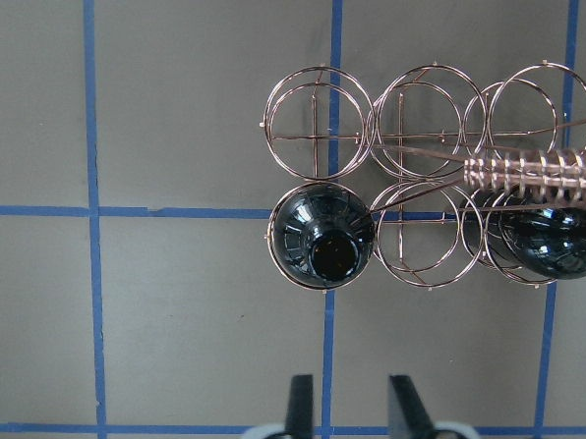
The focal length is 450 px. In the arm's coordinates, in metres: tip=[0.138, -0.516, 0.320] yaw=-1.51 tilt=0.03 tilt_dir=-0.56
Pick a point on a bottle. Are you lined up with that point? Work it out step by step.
Bottle: at (322, 228)
Where the gripper would land: (324, 269)
Offset right in the picture ≈ -0.008 m
Offset up in the picture ≈ 0.058 m
Picture right, in the arm's axes = (cos(yaw), sin(yaw)) = (cos(-1.51), sin(-1.51)) = (0.061, -0.998)
Picture up, in the arm's axes = (-sin(yaw), cos(yaw)) = (0.998, 0.061)
Move = offset right · picture right + offset up · picture up = -0.008 · (0.061, -0.998) + 0.058 · (0.998, 0.061) = (0.057, 0.012) m
Target = tip + move = (0.138, -0.516) + (0.057, 0.012) = (0.195, -0.504) m
Length of the move = √(0.057² + 0.012²) = 0.058 m
Lined up (within 0.02 m)? 0.058 ≥ 0.02, so no
